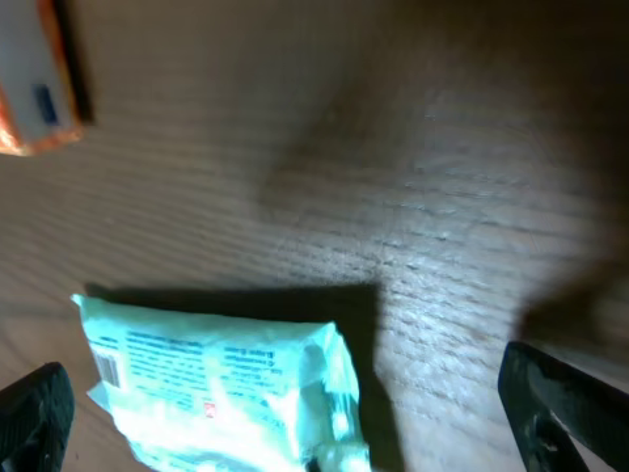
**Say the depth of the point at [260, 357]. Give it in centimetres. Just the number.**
11.7

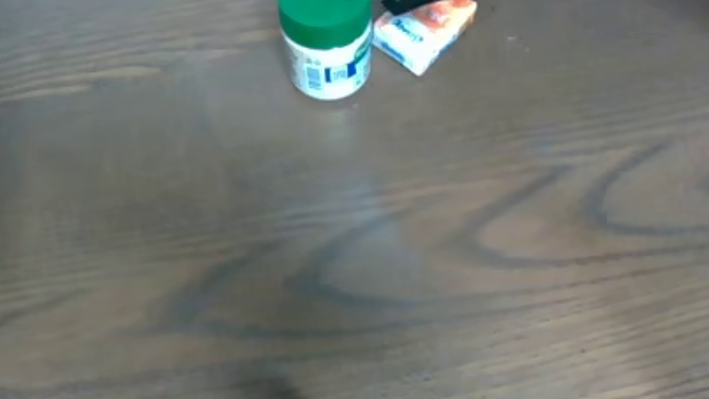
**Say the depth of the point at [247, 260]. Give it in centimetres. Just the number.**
40.2

